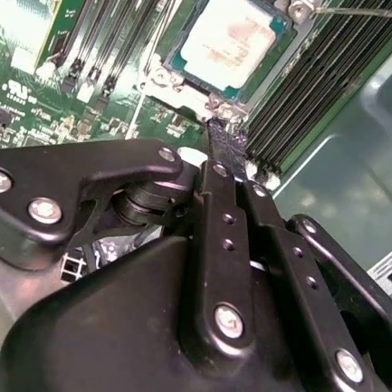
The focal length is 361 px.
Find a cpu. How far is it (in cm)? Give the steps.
Pixel: (226, 35)
Edges: (193, 11), (269, 57)
Apparent size = √((269 − 193)² + (57 − 11)²) = 89 px
Real size ≈ 5.2 cm
Depth = focal length × real size / apparent size = 361 × 5.2 / 89 = 21.1 cm
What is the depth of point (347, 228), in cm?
19.5
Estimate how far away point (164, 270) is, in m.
0.08
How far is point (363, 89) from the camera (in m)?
0.23
